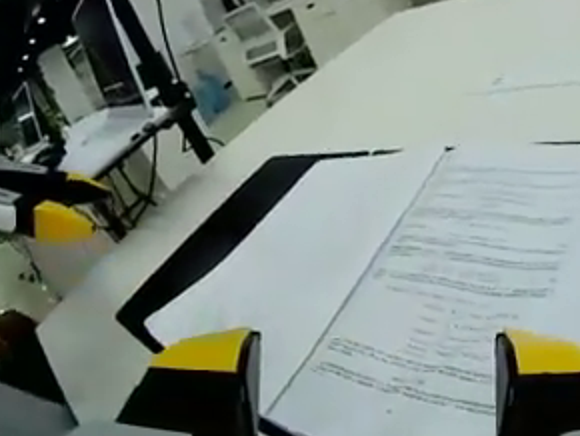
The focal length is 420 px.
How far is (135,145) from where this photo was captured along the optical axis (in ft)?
1.972

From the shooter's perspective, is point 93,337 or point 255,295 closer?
point 255,295

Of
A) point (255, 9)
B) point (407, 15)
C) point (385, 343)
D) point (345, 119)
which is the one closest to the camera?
point (385, 343)

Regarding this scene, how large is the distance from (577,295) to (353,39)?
2.724 m

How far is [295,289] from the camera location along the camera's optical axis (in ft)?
1.151

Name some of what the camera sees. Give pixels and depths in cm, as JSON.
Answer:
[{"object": "printed page", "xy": [483, 269], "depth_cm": 26.5}]

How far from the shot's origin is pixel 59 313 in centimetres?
56.2

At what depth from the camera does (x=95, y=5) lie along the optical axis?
57.4 centimetres

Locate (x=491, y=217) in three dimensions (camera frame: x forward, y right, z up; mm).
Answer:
(296, 151, -2)

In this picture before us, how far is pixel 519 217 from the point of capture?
281 millimetres

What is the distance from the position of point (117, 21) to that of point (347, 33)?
2.369 m

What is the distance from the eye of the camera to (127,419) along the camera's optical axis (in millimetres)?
73

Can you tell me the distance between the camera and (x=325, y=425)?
9.11 inches

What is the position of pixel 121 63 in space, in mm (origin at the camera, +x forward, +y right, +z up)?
(603, -277, 231)

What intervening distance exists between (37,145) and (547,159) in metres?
1.574

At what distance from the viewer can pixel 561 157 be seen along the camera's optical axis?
30.3 cm

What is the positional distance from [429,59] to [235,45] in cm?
305.3

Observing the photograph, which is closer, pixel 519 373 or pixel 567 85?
pixel 519 373
